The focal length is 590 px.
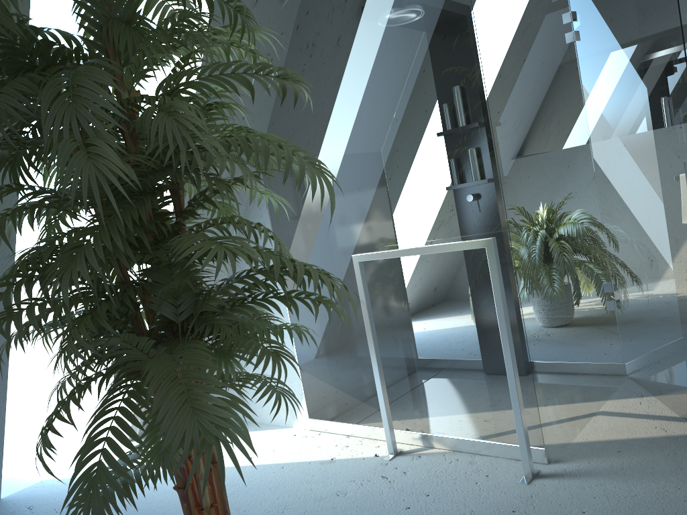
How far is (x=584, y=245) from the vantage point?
116 inches

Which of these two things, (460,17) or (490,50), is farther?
(490,50)

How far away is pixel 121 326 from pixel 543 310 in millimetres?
2379

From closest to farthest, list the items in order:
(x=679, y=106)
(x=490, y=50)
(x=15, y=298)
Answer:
(x=15, y=298) → (x=679, y=106) → (x=490, y=50)

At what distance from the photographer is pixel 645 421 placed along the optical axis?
2379 mm

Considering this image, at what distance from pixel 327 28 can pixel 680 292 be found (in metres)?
1.71

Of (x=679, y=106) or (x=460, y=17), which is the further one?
(x=460, y=17)

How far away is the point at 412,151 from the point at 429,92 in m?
0.23

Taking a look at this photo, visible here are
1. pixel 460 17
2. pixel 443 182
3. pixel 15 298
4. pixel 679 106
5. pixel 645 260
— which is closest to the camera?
pixel 15 298

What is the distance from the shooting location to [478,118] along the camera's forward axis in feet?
6.94

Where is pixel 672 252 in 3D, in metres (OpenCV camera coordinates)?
(1.20, -0.02, 2.17)

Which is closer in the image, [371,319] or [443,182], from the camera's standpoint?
[443,182]

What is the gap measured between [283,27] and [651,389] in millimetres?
2255

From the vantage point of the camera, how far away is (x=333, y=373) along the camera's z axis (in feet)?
9.22

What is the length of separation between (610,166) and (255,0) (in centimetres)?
168

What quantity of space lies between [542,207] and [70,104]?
2.48 m

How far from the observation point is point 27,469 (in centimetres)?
308

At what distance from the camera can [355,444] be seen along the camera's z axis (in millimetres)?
2687

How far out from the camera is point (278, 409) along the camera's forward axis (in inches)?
67.8

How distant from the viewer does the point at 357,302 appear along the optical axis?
2.63 metres

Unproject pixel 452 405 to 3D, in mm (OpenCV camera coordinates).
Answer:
(441, 598, 2404)

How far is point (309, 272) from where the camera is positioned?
1.36 m

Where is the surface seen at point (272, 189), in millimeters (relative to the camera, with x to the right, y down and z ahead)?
(-340, -327, 2854)
